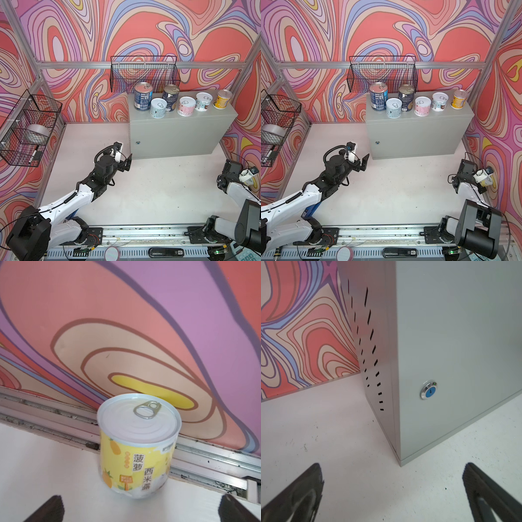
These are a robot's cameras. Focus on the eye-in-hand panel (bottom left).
Ignoring sideways offset, the yellow can near column 138, row 446 is ahead of the fingertips along the gripper's axis by 4 centimeters.
